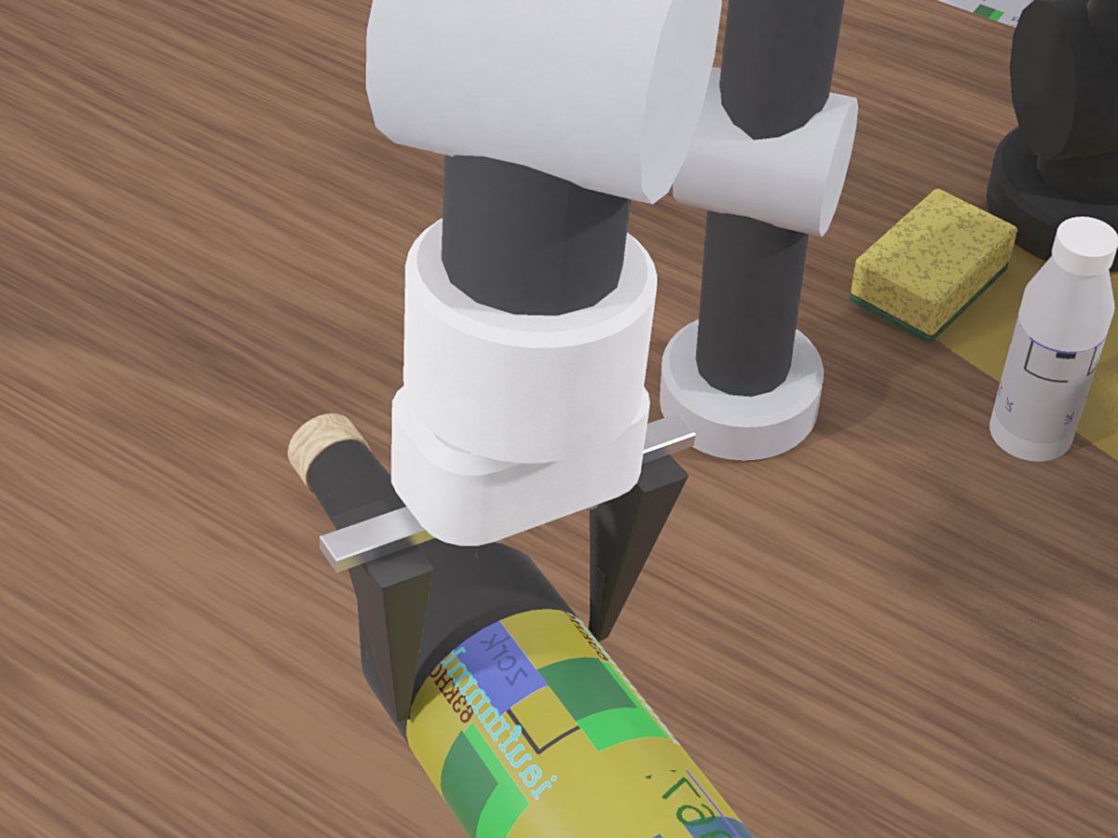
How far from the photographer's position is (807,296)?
105.2 centimetres

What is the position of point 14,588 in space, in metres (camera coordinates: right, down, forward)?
(-0.283, 0.088, 0.903)

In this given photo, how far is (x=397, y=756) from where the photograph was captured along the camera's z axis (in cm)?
83.4

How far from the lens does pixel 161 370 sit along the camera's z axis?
101.1 centimetres

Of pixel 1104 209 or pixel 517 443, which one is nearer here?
pixel 517 443

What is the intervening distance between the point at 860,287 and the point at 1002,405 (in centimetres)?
12.5

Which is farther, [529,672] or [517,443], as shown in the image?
[529,672]

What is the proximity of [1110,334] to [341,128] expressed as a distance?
51.3 cm

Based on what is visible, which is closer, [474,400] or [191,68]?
[474,400]

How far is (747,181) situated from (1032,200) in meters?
0.302

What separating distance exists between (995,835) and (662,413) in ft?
0.985

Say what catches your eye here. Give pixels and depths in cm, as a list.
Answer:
- sponge [933,264]: 101.9 cm

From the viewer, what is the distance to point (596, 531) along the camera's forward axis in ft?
1.991

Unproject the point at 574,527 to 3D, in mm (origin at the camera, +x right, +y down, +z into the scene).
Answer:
(8, 58, 930)

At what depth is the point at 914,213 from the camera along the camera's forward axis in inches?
41.34

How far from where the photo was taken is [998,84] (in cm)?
119.6

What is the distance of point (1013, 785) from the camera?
32.36 inches

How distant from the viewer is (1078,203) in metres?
1.055
